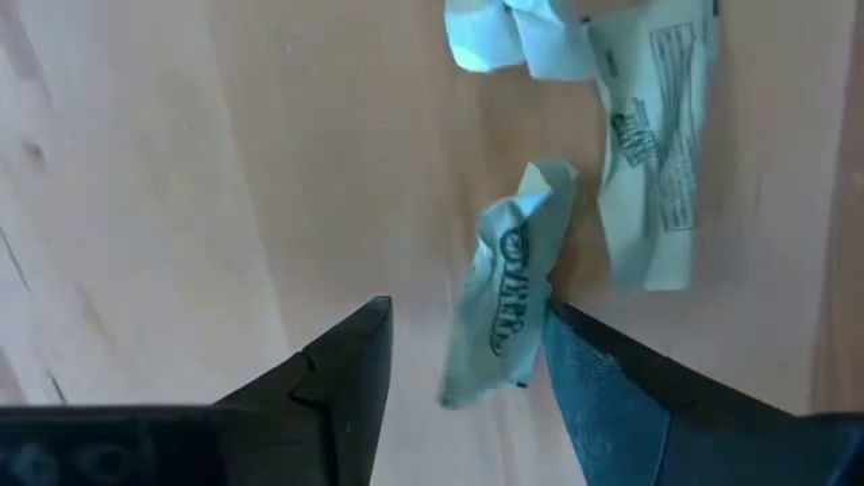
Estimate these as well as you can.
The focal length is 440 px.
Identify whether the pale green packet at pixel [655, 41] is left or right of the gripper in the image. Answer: right
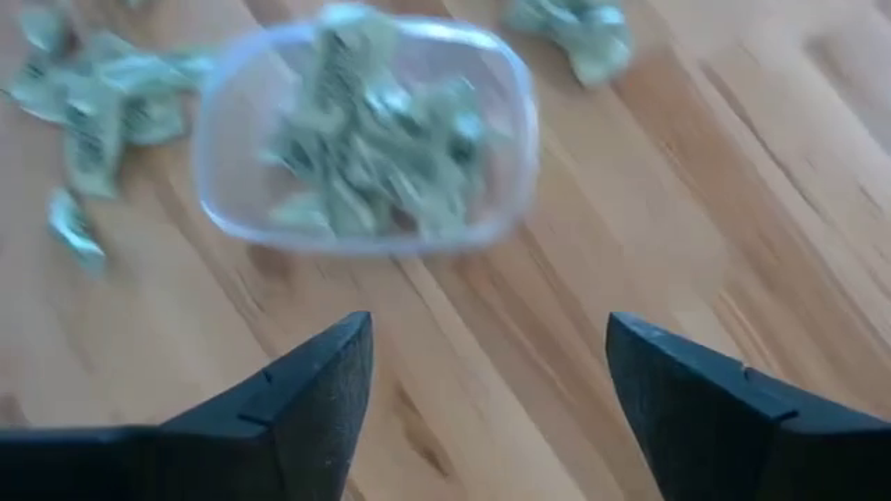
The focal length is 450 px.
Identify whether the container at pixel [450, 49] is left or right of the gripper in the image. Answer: left
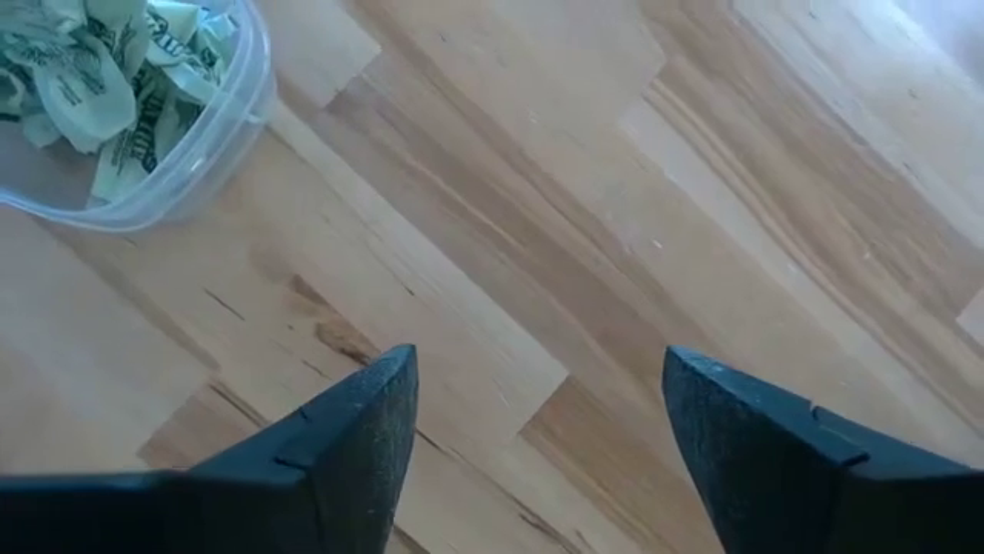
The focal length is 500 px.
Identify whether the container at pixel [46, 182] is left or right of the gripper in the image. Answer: left
